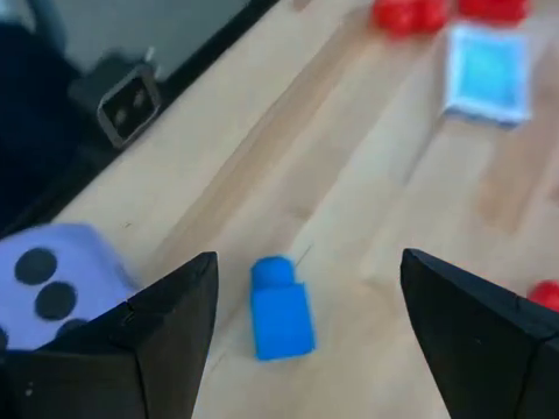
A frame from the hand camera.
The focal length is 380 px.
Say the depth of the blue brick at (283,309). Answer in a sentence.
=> The blue brick at (283,309) appears at a camera distance of 0.214 m.
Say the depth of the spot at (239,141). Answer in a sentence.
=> The spot at (239,141) appears at a camera distance of 0.291 m.
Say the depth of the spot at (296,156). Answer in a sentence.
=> The spot at (296,156) appears at a camera distance of 0.290 m.
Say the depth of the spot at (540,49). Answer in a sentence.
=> The spot at (540,49) appears at a camera distance of 0.360 m.
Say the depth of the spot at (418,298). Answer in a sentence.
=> The spot at (418,298) appears at a camera distance of 0.096 m.
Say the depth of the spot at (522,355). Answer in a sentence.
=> The spot at (522,355) appears at a camera distance of 0.061 m.
